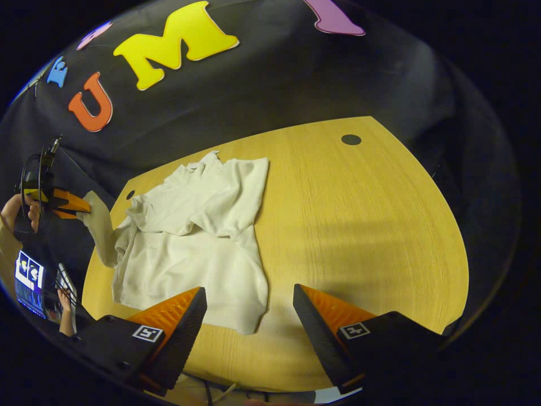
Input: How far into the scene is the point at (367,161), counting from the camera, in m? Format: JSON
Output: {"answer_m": 0.370}
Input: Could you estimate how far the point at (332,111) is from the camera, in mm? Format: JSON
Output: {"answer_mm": 506}
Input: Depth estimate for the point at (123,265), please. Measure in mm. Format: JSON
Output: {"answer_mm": 318}
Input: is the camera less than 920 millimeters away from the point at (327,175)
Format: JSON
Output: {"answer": true}
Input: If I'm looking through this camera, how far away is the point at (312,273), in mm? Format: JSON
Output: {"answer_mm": 254}
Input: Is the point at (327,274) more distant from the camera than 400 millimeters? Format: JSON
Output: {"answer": false}
